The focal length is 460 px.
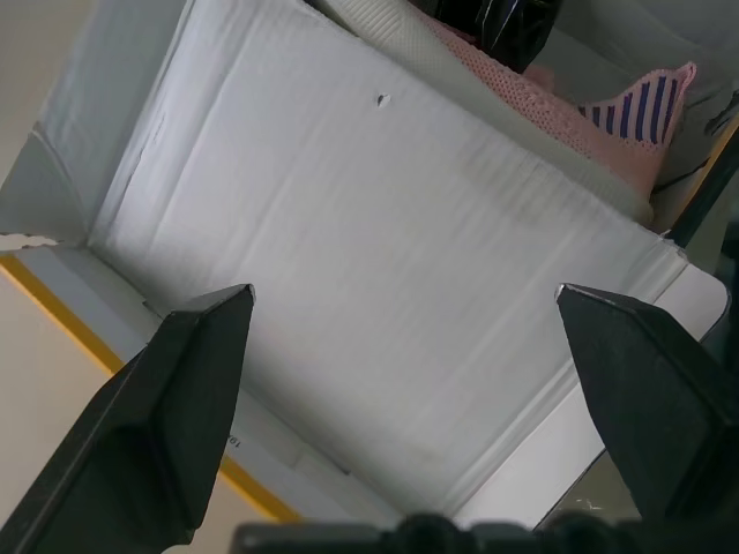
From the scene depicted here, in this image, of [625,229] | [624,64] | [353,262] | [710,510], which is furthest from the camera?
[624,64]

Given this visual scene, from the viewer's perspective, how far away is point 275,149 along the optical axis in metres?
0.171

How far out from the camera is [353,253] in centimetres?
16.7

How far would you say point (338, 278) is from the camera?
17.0 cm

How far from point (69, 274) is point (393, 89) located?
0.149m

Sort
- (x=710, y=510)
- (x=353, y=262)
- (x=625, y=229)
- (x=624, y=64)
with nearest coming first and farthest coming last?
(x=710, y=510) → (x=625, y=229) → (x=353, y=262) → (x=624, y=64)

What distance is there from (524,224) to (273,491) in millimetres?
129

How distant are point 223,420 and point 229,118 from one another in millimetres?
129

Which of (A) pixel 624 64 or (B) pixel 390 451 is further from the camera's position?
(A) pixel 624 64

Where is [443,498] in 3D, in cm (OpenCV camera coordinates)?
(2.9, 8.6, 17.7)

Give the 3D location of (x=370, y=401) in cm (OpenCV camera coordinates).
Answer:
(0.0, 4.7, 17.6)

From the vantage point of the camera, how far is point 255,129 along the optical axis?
6.77 inches

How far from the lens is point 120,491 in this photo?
2.39 inches

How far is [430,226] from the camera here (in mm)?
156

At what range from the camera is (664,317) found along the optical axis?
7.7cm

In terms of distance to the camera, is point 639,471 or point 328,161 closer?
point 639,471

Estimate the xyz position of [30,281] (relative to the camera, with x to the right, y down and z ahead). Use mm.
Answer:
(-133, 1, 176)

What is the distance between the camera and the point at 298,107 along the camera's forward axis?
0.542ft

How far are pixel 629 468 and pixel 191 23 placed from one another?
0.199 metres

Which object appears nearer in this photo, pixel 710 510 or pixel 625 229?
pixel 710 510

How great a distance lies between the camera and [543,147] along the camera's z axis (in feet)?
0.508

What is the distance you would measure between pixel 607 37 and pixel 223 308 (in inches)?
9.75

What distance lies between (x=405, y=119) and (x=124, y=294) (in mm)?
140
